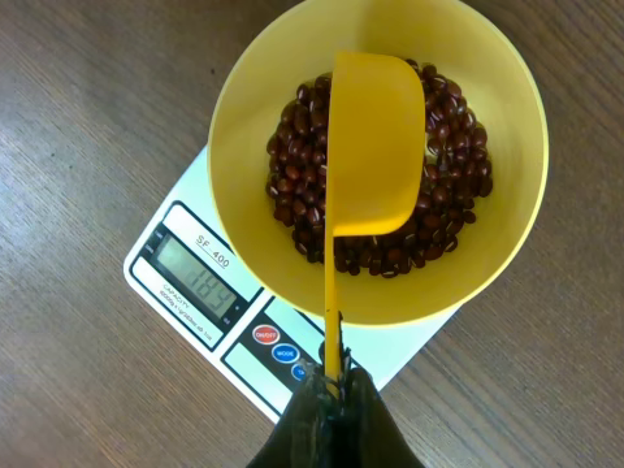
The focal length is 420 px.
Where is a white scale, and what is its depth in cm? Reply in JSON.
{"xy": [250, 333], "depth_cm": 22.8}
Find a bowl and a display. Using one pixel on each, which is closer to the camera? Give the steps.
Bowl: at (434, 31), depth ~ 15.7 cm
Display: at (195, 277), depth ~ 23.1 cm
Comparison: 15.7 < 23.1
Answer: bowl
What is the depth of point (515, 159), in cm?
15.8
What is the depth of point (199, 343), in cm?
23.6
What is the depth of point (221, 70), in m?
0.24
